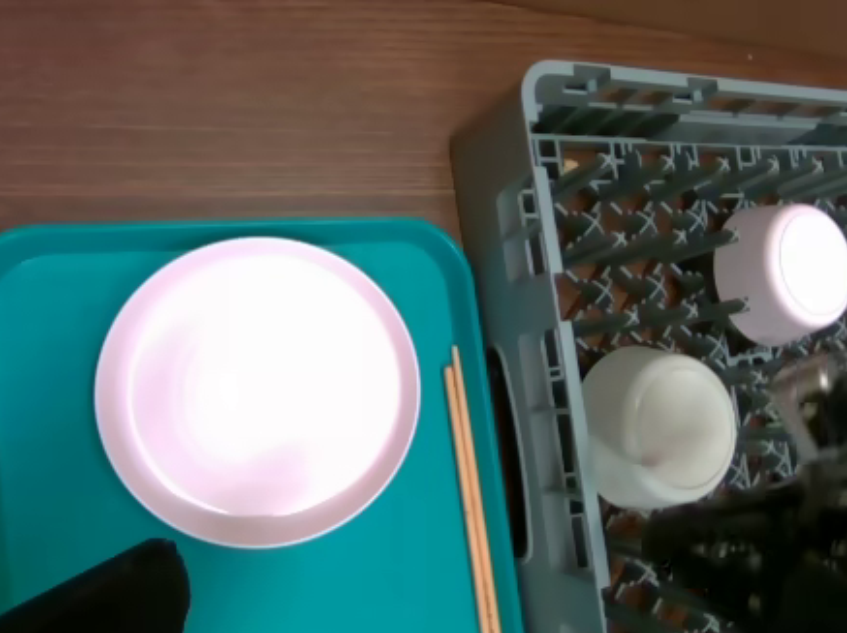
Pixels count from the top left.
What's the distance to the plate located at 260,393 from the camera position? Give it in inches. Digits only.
15.4
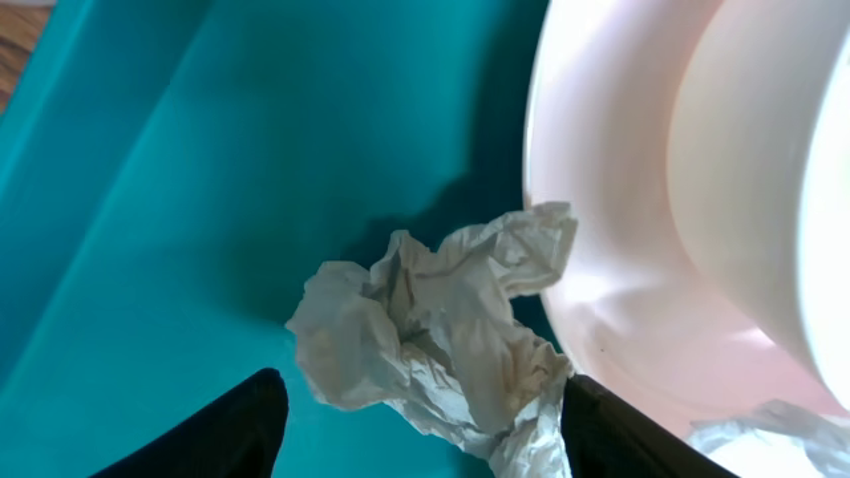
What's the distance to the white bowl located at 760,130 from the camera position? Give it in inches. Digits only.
2.7
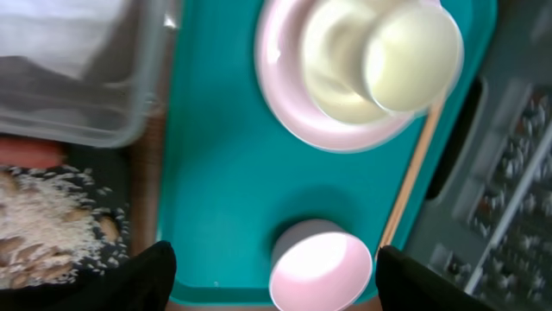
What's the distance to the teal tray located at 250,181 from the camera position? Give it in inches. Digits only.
11.9
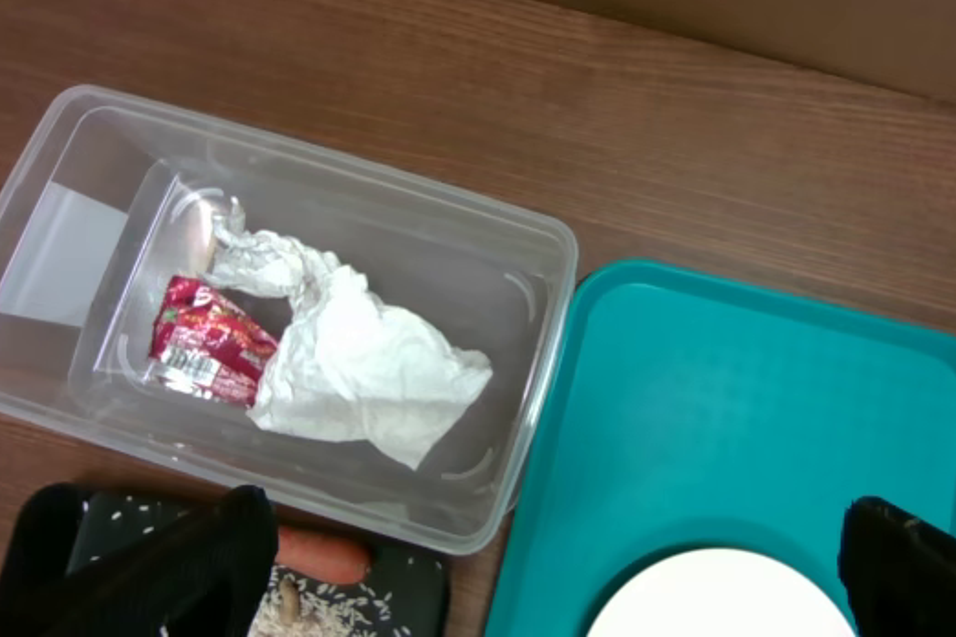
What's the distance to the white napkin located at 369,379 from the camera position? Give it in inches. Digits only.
14.8
